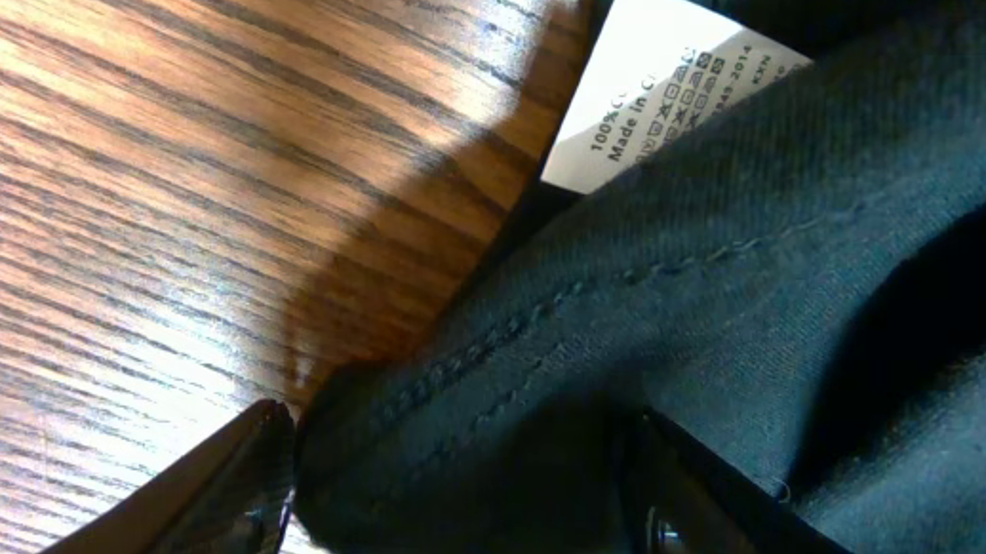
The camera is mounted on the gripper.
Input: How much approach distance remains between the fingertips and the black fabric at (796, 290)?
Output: roughly 0.8 centimeters
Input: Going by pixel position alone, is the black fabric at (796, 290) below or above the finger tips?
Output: above
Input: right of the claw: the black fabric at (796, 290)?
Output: yes
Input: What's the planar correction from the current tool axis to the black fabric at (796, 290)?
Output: 5.2 centimeters to the right, then 2.1 centimeters up
